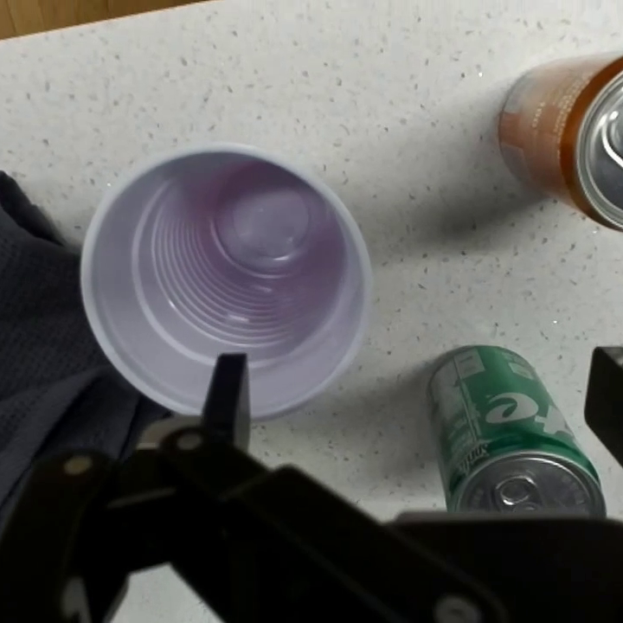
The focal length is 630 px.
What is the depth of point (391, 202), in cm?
31.3
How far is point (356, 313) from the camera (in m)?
0.210
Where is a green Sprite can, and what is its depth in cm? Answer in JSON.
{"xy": [515, 465], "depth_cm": 22.9}
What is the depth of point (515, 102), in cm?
27.1
